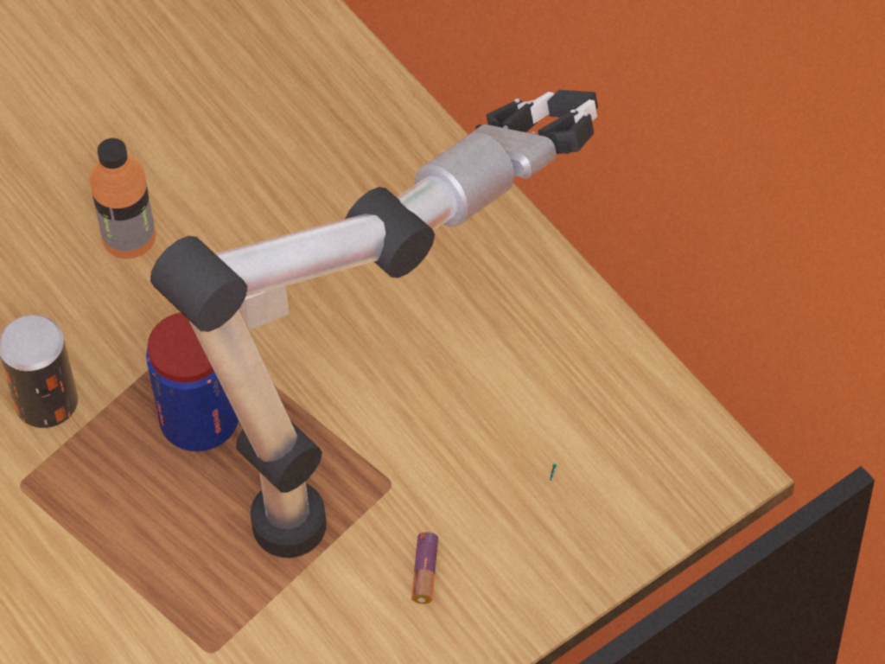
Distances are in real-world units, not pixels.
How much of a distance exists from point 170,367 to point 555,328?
1.412ft

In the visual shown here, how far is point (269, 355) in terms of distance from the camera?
304.8 cm

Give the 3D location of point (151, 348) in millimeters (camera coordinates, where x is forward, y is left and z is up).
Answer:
(2880, 286, -17)

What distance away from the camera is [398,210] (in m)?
2.604

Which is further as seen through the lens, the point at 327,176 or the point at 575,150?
the point at 327,176

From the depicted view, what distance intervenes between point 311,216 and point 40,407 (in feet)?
1.233

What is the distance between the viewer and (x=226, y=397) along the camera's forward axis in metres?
2.928

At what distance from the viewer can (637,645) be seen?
8.949ft

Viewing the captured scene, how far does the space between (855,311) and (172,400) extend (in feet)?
4.058

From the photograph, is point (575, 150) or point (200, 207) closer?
point (575, 150)

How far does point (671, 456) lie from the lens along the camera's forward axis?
297.4cm

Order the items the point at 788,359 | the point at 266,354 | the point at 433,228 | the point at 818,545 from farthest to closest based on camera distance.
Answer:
1. the point at 788,359
2. the point at 266,354
3. the point at 818,545
4. the point at 433,228

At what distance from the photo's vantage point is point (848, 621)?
3596mm

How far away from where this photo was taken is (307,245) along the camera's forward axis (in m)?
2.539

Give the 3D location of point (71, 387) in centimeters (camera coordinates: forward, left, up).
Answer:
(298.0, 37.7, -5.7)

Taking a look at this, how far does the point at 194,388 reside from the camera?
2878mm

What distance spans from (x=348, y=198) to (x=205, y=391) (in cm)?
35.7

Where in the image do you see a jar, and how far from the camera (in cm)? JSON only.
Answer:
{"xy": [187, 388], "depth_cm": 287.7}

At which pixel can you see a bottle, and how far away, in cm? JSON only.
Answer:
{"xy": [122, 201], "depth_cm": 302.7}
